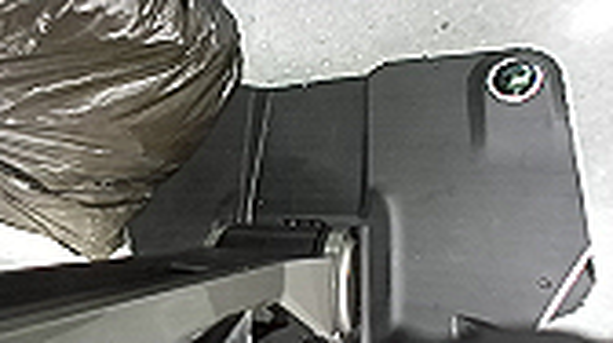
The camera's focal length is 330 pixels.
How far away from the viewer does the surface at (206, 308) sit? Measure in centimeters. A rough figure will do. 17 cm
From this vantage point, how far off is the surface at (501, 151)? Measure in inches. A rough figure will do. 15 in
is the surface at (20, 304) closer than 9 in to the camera Yes
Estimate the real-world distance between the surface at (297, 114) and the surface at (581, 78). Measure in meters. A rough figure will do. 0.52 m
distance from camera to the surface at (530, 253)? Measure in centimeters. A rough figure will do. 35 cm
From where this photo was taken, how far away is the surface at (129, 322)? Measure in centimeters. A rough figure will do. 13 cm
